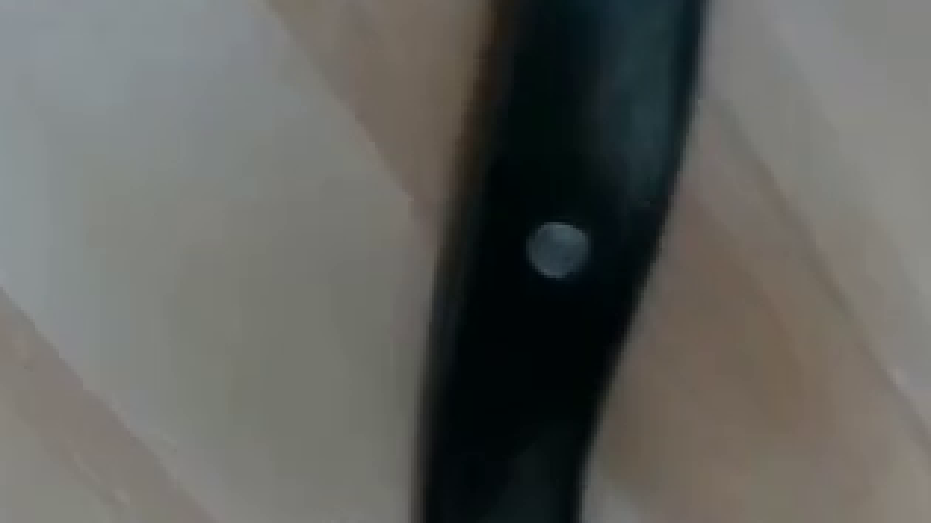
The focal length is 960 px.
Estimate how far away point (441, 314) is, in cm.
11.2
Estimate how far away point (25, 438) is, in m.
0.12
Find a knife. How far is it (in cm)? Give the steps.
Pixel: (589, 75)
Opposite edges: (450, 238), (644, 277)
Size in the image = √((644 − 450)² + (277 − 238)²) = 198 px
Physical size ≈ 2.2 cm
Distance = focal length × physical size / size in the image = 960 × 2.2 / 198 = 10.7 cm
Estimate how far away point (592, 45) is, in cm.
9.9
